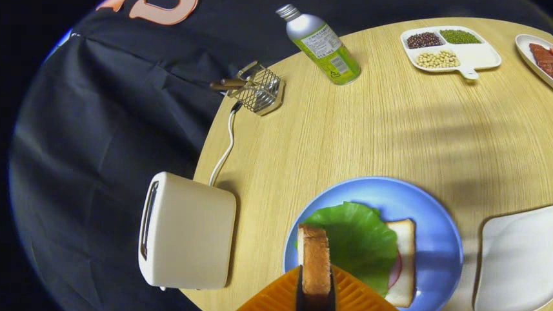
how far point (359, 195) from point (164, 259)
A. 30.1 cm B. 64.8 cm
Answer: A.
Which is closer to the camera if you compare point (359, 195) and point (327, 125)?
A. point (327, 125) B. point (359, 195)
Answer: B.
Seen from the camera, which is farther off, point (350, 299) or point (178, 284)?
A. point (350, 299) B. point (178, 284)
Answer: B.
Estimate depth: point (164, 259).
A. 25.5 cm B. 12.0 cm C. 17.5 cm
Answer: A.
